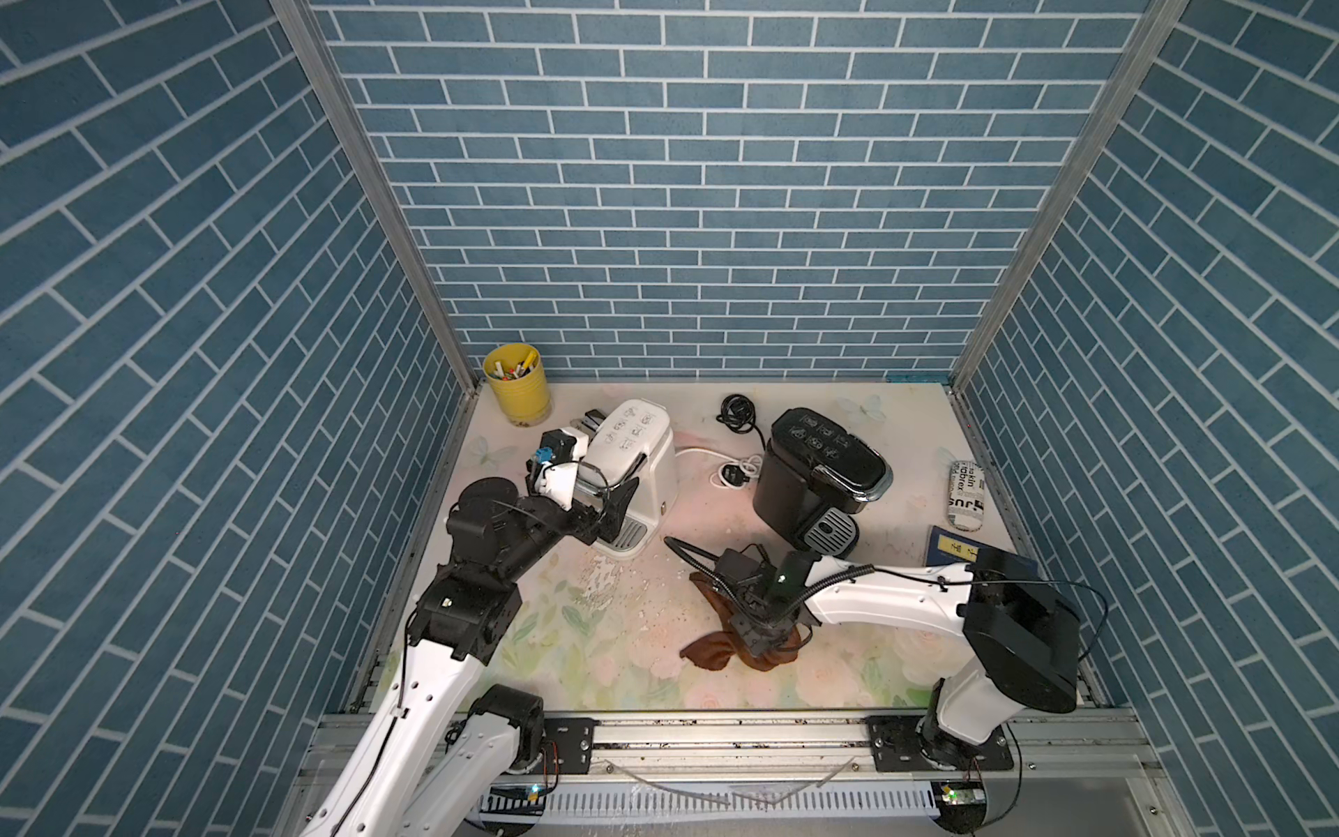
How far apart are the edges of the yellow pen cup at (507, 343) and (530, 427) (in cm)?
18.4
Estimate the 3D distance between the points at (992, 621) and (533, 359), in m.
0.929
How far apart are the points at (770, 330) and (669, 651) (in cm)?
69.9
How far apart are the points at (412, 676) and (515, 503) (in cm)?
17.3
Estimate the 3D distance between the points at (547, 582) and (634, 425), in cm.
33.3
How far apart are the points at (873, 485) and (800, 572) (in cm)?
23.7
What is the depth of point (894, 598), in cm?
51.7
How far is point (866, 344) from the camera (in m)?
1.193
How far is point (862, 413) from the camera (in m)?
1.181
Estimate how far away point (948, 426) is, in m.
1.166
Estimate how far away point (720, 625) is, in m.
0.853
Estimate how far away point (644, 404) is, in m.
0.883
